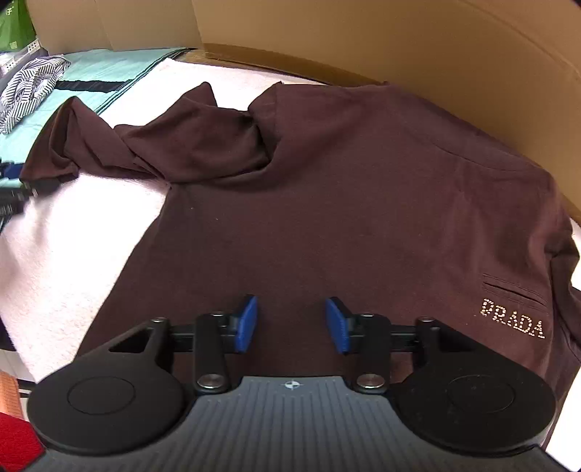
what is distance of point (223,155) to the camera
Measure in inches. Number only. 6.9
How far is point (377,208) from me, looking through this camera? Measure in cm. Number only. 16.5
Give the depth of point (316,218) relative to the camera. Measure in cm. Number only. 16.2
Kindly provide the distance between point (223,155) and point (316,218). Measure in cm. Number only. 7.8
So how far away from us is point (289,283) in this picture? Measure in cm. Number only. 14.7
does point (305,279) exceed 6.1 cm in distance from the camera yes
